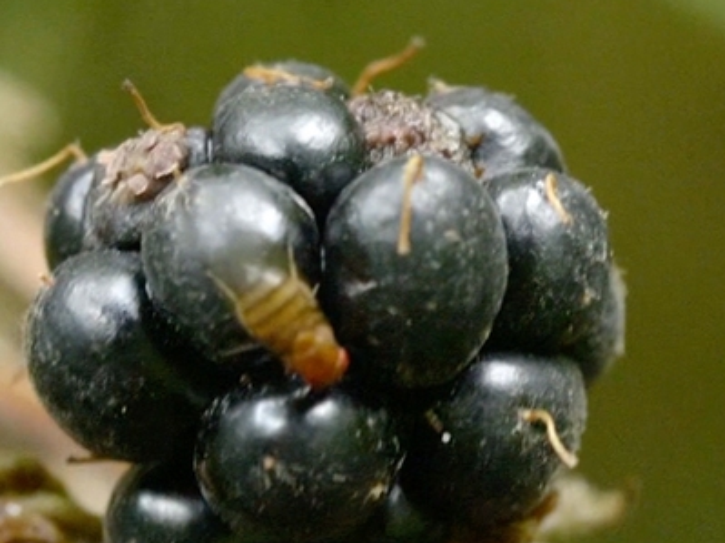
From where this photo was taken, how far away is the blackberry seen at (327,345), in mm? Roughly is fine. Leave out the unit.
43
